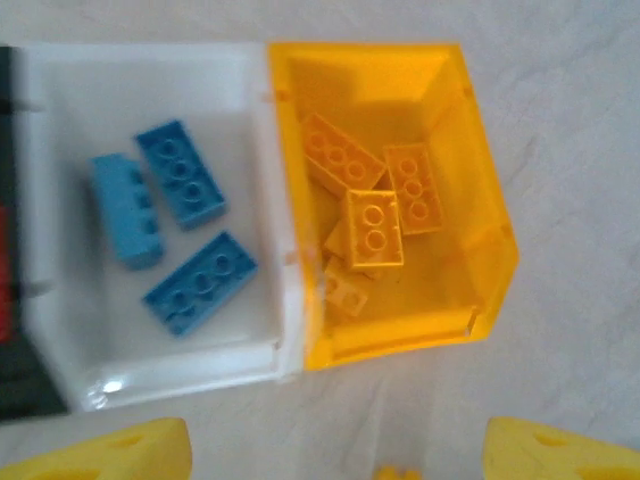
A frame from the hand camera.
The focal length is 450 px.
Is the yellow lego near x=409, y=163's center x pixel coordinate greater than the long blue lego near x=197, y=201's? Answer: yes
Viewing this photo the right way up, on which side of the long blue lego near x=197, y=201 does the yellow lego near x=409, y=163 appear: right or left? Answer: right
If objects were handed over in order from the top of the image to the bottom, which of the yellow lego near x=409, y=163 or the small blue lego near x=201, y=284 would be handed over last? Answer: the small blue lego
